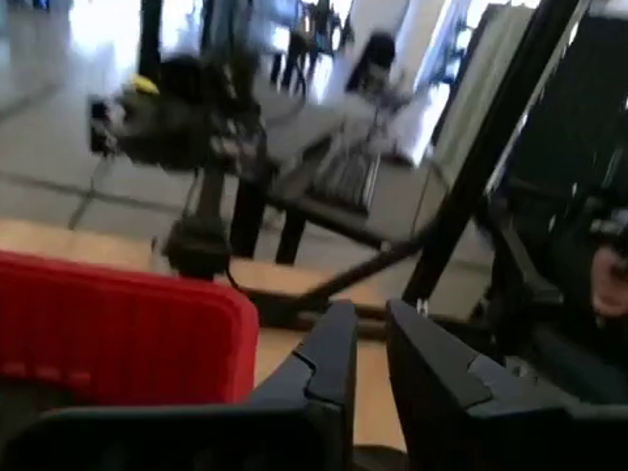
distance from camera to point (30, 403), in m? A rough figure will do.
0.44

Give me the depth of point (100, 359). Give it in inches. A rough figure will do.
18

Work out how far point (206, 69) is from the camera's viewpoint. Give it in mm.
414

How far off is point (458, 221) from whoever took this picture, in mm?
626

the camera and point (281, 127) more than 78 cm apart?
yes

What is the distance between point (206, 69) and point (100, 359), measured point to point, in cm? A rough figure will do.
32

